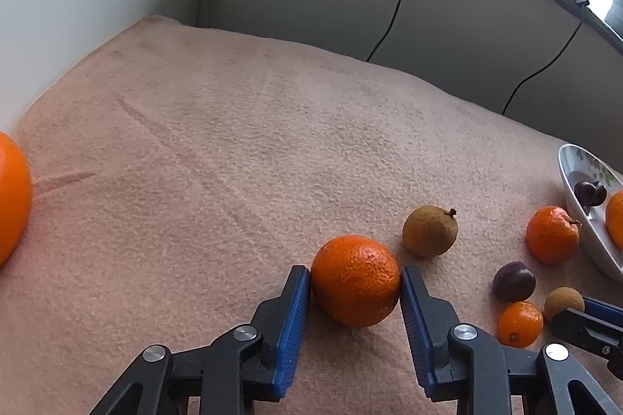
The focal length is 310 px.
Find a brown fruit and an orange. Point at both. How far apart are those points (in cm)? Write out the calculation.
Brown fruit: at (430, 228), depth ≈ 14.7 cm
Orange: at (354, 272), depth ≈ 10.8 cm
Offset across the image ≈ 3.8 cm
Depth offset = 14.7 − 10.8 = 3.9 cm
Total distance = √(offset across the image² + depth offset²) = √(3.8² + 3.9²) = 5.4 cm
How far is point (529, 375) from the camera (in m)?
0.06
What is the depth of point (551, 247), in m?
0.17
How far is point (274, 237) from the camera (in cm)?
13.9
